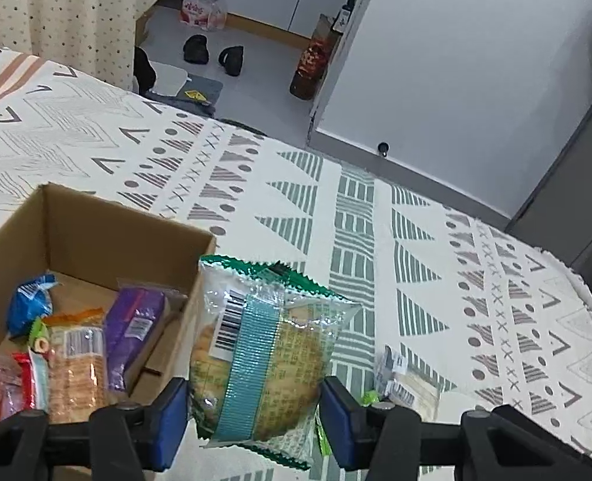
Please identify which of the purple bar located at x=134, y=319 and the spot at x=231, y=308 is nearest the camera.
Answer:
Looks like the spot at x=231, y=308.
Say the depth of the bottle located at x=313, y=61.
Answer:
About 71.8 inches from the camera.
Ranking the wafer pack located at x=407, y=390 and the spot at x=310, y=147 by distance from the camera, which comes out farther?
Answer:
The spot at x=310, y=147 is further.
How far into the scene is the orange cracker pack located at x=78, y=372, counting from the camera?
Answer:
Depth: 9.3 inches.
the depth at the spot at x=468, y=209?
Answer:
It's 66.4 inches away.
Q: distance between the wafer pack located at x=407, y=390 and the spot at x=468, y=209?
Answer:
Estimated: 58.0 inches.
What's the depth to the spot at x=300, y=50?
Answer:
Approximately 97.3 inches.
Which one is closer up, the spot at x=295, y=79 or the spot at x=378, y=238?
Answer:
Looks like the spot at x=378, y=238.
